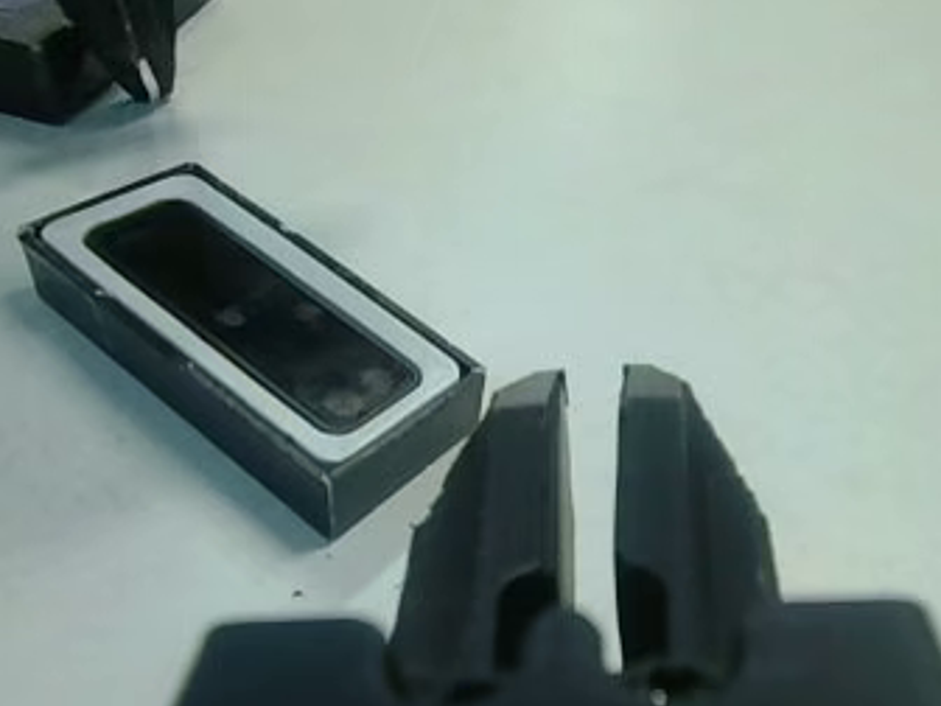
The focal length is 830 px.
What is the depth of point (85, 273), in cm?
19.1
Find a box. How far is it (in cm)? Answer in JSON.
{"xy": [85, 267], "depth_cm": 19.2}
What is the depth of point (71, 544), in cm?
16.9
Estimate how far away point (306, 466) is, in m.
0.170
